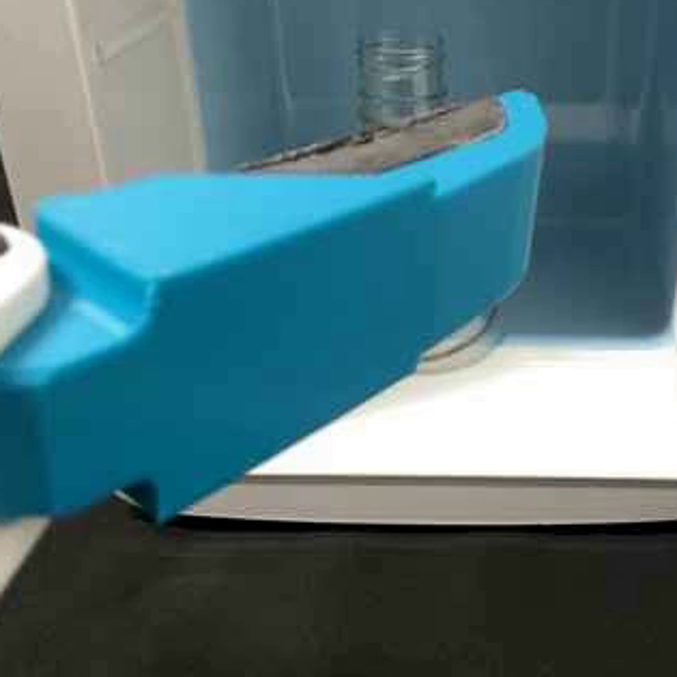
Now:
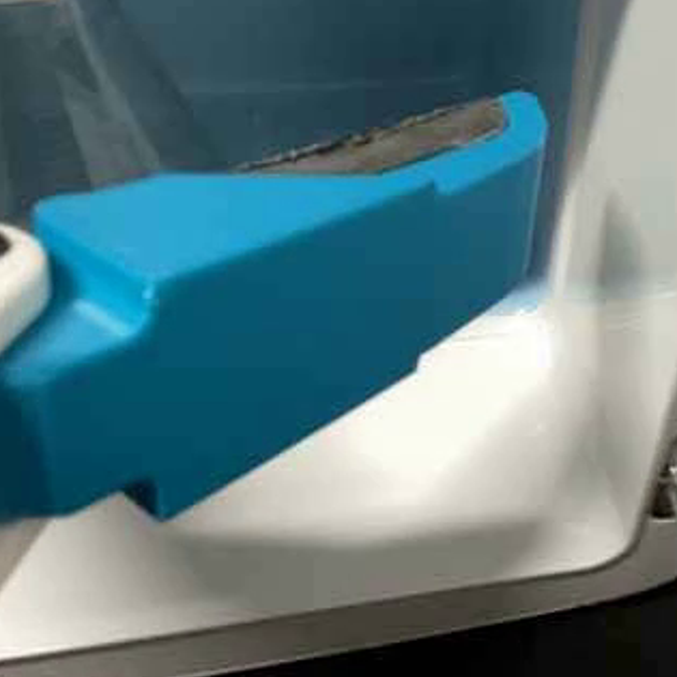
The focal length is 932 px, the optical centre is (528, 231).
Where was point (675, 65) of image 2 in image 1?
out of view
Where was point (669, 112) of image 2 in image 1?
out of view
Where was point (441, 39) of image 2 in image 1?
[610, 194]
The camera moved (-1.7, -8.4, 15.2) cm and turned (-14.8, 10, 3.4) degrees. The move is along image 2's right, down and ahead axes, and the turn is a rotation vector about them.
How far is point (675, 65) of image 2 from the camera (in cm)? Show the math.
Same point in image 1: out of view, so can't triangulate
Depth by eye ≈ 17.1 cm
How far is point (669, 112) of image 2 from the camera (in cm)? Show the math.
Same point in image 1: out of view, so can't triangulate
Depth by eye ≈ 17.5 cm
